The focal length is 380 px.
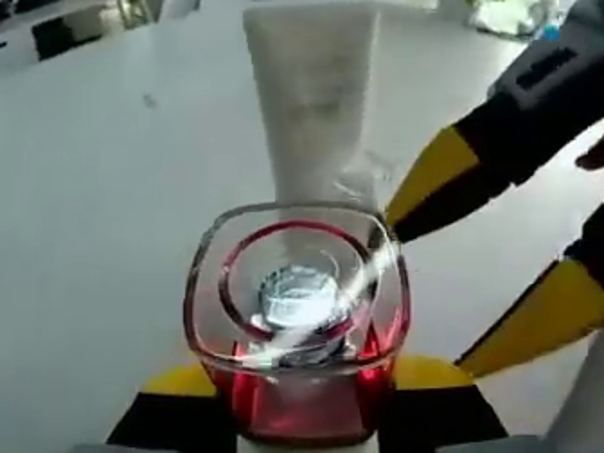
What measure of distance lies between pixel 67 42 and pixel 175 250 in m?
3.56

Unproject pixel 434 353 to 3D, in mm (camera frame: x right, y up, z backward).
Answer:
(82, -82, -222)

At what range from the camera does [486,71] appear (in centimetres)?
59.0

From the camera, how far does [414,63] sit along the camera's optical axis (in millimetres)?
606

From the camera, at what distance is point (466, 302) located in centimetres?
24.9

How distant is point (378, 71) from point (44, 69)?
795 mm

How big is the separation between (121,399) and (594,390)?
0.993ft

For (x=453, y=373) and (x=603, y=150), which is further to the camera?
(x=603, y=150)

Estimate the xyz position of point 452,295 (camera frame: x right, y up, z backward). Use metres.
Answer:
(0.106, -0.051, -0.254)

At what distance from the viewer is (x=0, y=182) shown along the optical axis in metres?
0.37

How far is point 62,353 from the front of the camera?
8.67 inches

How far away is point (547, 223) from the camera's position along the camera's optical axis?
11.80 inches

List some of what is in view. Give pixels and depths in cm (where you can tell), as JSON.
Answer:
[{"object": "worktop", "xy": [67, 202], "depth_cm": 34.2}, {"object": "red glass perfume bottle", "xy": [297, 324]}]

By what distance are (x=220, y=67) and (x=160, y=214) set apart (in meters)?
0.38

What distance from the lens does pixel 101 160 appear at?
0.40 meters

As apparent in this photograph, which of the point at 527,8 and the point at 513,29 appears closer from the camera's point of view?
the point at 513,29

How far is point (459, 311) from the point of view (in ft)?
0.80

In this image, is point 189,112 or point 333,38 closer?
point 333,38
